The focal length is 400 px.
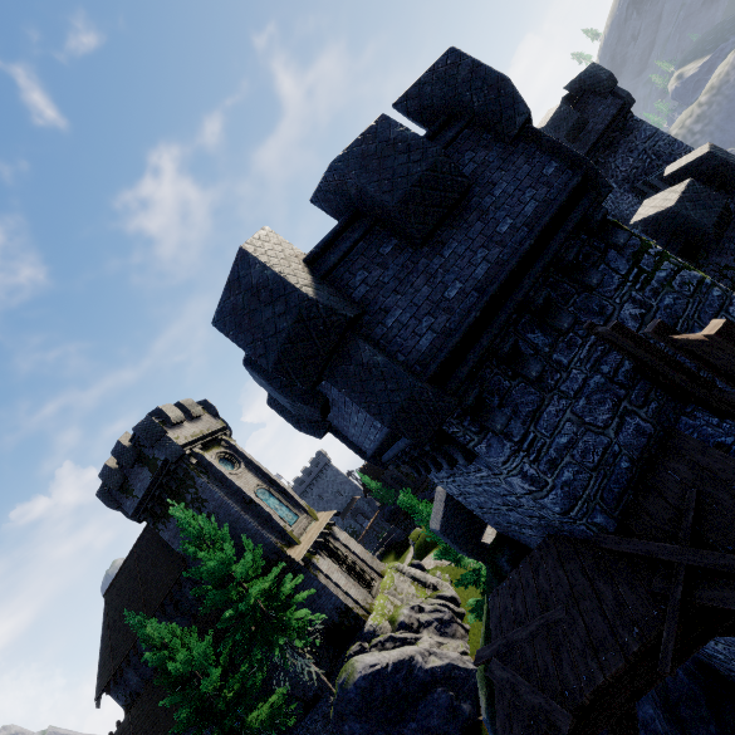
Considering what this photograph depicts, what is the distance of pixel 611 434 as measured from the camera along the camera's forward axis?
5.99 m

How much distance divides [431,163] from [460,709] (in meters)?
24.9

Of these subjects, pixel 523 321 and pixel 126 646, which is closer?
pixel 523 321

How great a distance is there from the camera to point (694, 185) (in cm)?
1274

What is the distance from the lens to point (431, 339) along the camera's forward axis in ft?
18.8

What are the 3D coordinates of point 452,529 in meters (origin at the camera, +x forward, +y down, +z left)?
(11.59, 4.62, -2.43)

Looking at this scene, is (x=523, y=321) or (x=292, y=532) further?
(x=292, y=532)

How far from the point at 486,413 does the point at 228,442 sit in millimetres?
29365

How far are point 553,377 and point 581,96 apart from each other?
23444 mm

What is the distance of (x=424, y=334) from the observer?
5.76 m

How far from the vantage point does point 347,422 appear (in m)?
8.59

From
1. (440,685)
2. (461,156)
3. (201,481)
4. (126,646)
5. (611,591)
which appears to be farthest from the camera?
(126,646)

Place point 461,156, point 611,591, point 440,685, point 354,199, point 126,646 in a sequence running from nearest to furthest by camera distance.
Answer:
point 611,591, point 354,199, point 461,156, point 440,685, point 126,646

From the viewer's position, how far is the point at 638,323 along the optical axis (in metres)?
6.59

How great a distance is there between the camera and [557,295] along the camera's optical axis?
6647mm

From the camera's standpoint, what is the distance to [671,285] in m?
6.85

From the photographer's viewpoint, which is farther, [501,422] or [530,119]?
[530,119]

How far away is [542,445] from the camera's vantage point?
5.88 m

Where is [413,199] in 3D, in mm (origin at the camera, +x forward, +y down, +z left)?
(5916, -2488, -682)

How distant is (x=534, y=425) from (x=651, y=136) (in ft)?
79.8

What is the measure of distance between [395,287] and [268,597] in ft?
66.4

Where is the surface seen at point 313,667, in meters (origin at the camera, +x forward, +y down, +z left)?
(20.64, 15.30, 2.77)

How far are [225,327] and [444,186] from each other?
3921 millimetres
